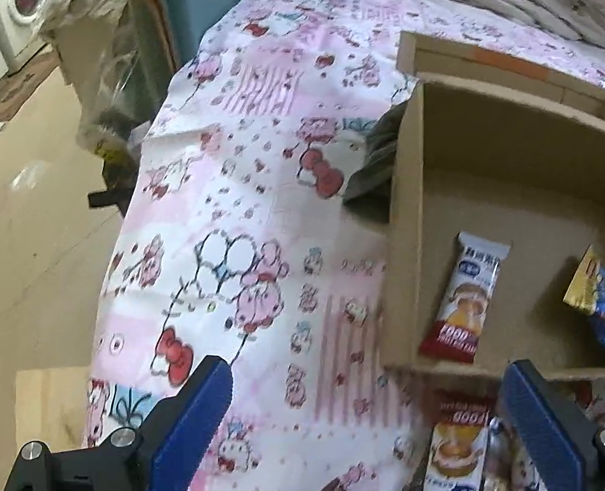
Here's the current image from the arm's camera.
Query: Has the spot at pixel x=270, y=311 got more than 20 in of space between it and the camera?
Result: No.
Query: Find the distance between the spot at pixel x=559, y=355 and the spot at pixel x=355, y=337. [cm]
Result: Around 17.5 cm.
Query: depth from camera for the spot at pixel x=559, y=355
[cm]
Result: Around 23.8 cm.
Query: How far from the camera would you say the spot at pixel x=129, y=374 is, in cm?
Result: Around 25.0 cm.
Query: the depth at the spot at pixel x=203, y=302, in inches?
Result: Around 11.0 in.
